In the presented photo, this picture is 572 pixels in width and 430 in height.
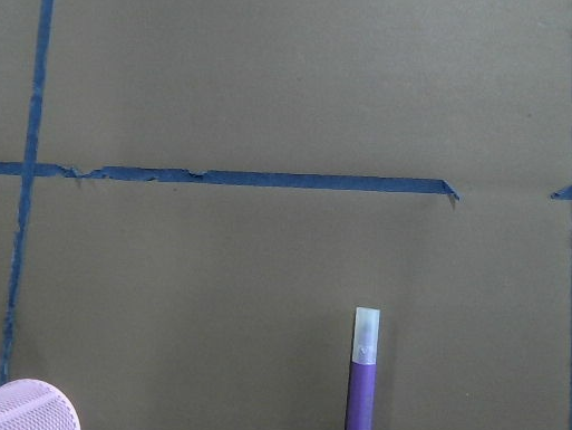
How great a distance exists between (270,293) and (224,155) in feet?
0.344

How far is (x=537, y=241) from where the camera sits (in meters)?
0.345

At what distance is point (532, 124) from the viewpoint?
35.4cm

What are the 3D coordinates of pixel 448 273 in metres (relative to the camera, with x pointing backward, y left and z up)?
(-0.350, -0.110, -0.039)

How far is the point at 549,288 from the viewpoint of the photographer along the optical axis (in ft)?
1.119

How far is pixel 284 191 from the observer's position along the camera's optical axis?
1.210ft

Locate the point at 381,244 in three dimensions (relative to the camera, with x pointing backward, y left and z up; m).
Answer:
(-0.357, -0.066, -0.020)

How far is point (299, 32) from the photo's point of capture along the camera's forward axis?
38.0 cm

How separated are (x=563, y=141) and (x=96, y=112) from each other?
337 mm

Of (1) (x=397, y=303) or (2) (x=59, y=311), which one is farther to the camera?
(2) (x=59, y=311)

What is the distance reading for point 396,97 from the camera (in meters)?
0.367

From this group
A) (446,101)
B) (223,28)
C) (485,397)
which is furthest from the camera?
(223,28)

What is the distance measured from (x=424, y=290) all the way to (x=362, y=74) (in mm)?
159

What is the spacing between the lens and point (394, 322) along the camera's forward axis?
0.350m

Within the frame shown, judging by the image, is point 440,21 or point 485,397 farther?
point 440,21

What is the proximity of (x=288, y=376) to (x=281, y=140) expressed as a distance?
166 millimetres

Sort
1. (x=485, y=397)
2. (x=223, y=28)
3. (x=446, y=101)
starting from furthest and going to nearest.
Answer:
(x=223, y=28) → (x=446, y=101) → (x=485, y=397)

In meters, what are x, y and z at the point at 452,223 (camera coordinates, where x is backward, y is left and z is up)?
(-0.353, -0.114, -0.006)

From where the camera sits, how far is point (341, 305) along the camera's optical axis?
13.99 inches

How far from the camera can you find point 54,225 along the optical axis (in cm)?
38.7

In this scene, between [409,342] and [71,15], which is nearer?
[409,342]

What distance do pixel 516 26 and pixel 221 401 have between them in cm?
33.5

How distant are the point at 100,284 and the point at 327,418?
0.187m
